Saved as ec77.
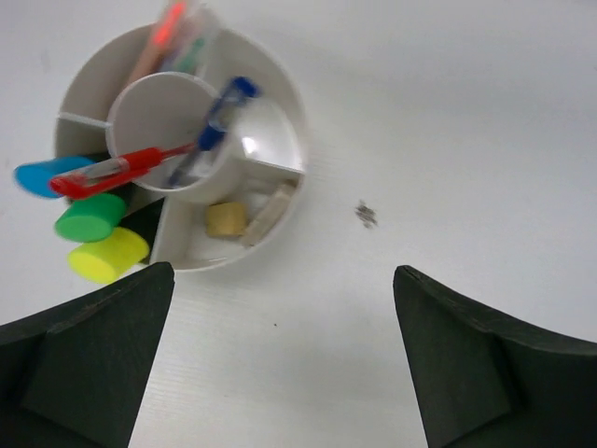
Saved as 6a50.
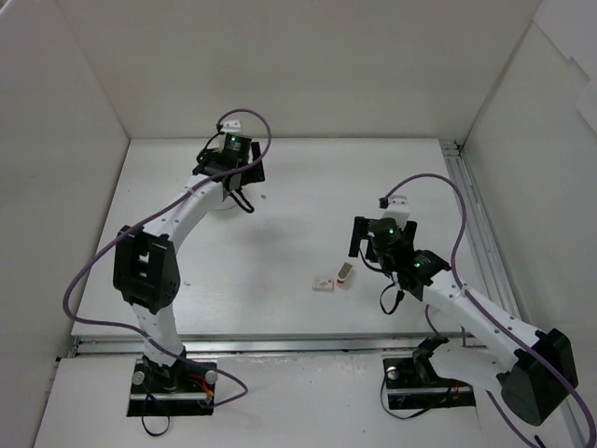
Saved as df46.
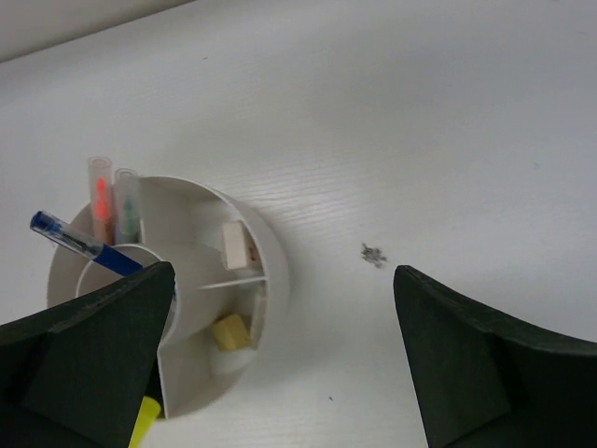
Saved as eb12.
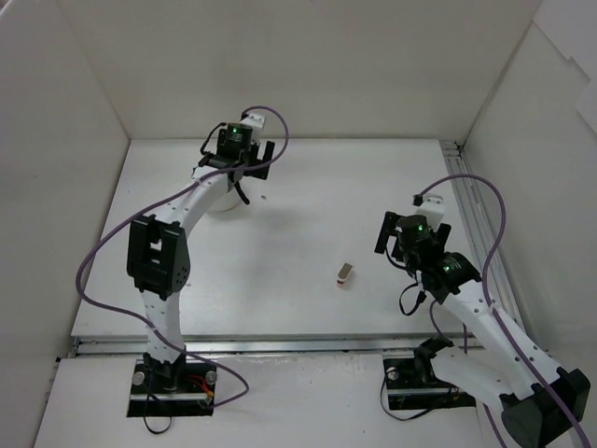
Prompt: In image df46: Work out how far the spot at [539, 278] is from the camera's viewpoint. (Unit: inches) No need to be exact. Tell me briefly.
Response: The spot at [539, 278] is at a depth of 10 inches.

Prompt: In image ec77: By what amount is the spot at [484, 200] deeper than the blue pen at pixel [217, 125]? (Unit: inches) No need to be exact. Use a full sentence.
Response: With the blue pen at pixel [217, 125] set to zero depth, the spot at [484, 200] sits at 5 inches.

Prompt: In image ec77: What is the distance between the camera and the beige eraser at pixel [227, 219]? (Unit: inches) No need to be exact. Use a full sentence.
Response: The beige eraser at pixel [227, 219] is at a depth of 10 inches.

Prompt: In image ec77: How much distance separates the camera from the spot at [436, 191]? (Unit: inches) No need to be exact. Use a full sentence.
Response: The spot at [436, 191] appears at a camera distance of 12 inches.

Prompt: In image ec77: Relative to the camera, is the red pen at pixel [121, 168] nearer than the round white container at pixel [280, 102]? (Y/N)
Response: Y

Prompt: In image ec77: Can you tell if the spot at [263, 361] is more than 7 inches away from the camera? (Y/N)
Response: Y

